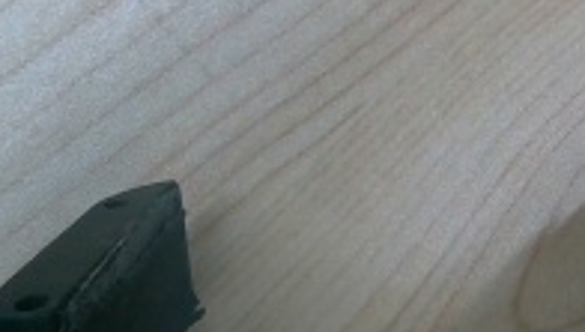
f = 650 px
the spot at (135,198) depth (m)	0.087
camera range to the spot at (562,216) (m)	0.102
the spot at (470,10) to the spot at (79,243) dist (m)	0.070
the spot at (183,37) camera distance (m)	0.109
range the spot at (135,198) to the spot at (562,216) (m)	0.066
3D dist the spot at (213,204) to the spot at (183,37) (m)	0.027
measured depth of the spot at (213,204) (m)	0.106
